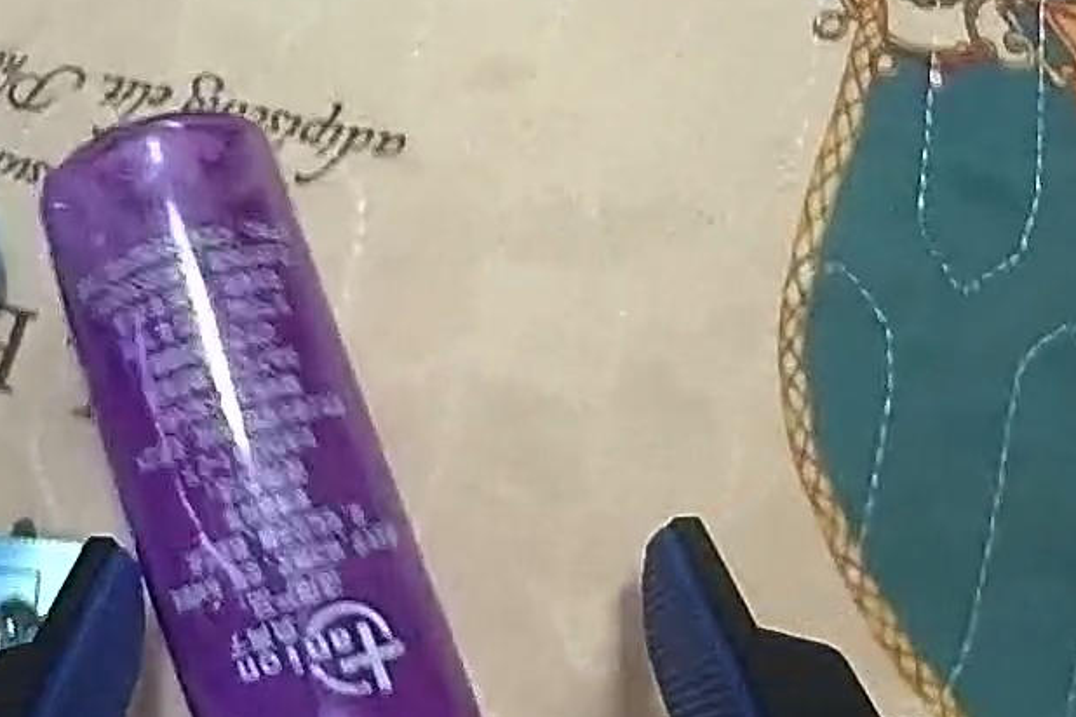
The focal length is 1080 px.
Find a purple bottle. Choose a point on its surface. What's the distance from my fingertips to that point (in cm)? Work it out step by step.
Where the fingertips would meet: at (409, 585), depth ≈ 12.9 cm
Purple bottle: at (305, 627), depth ≈ 10.7 cm
Forward = object depth − fingertip depth = 10.7 − 12.9 = -2.2 cm
Right of the fingertips ≈ -1.1 cm
Down from the fingertips ≈ -0.2 cm
Total distance = √(forward² + right² + down²) = √((-2.2)² + (-1.1)² + (-0.2)²) = 2.5 cm
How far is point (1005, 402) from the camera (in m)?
0.133
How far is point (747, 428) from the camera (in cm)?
13.7
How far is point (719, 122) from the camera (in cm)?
14.8
